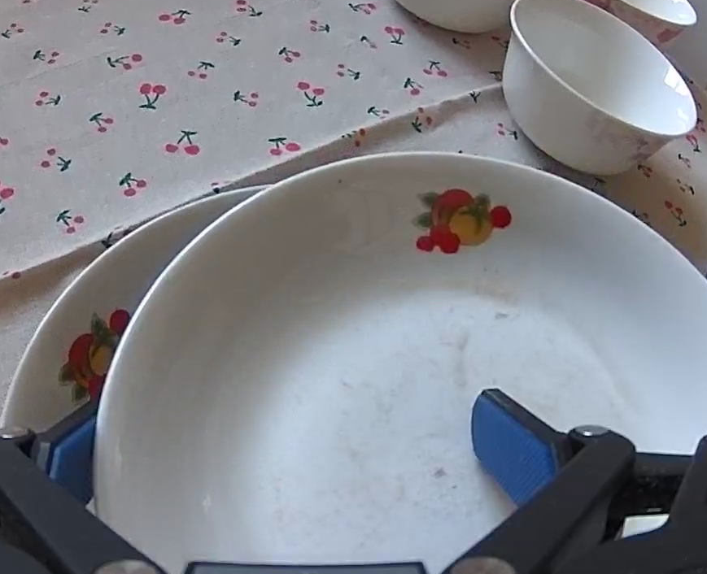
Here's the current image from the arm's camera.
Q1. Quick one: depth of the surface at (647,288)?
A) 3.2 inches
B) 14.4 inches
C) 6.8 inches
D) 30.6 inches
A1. C

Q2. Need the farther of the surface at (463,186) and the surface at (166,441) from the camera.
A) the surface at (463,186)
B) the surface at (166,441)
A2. A

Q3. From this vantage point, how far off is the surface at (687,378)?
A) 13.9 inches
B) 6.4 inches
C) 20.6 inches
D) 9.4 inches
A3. B

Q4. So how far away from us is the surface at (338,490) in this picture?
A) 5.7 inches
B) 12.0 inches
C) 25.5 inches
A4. A

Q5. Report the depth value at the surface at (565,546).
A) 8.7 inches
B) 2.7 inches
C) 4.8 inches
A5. B

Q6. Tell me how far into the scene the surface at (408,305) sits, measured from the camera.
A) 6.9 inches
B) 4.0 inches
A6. A

